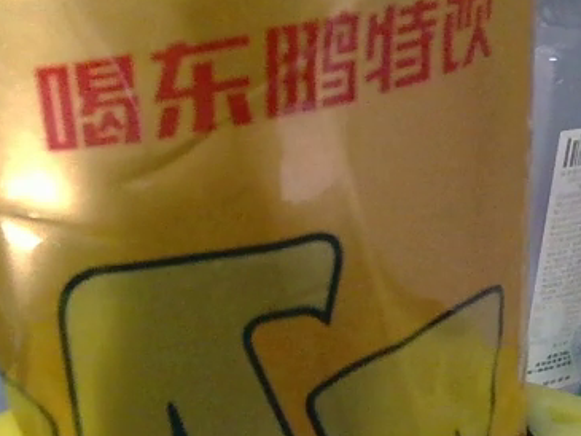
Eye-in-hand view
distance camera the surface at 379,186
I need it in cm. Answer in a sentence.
In camera coordinates, the surface at 379,186 has a depth of 5.3 cm.

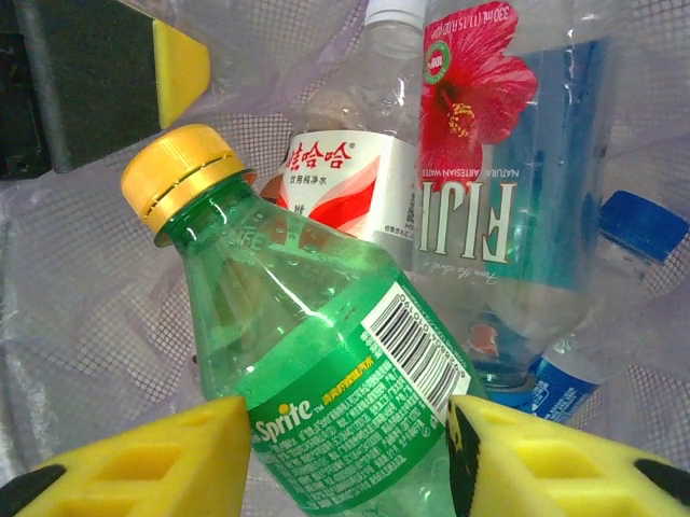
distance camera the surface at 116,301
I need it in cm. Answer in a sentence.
In camera coordinates, the surface at 116,301 has a depth of 18.1 cm.

